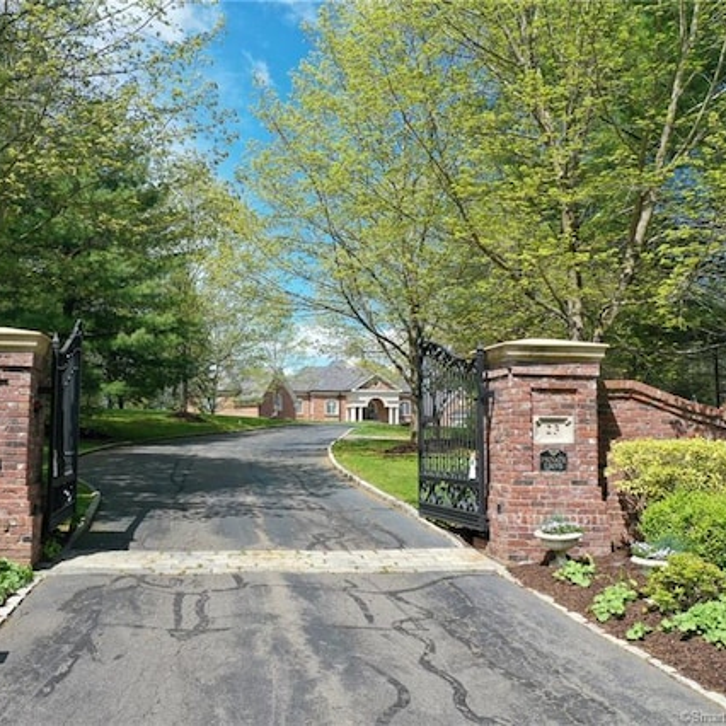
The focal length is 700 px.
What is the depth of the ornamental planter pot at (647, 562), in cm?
638.3
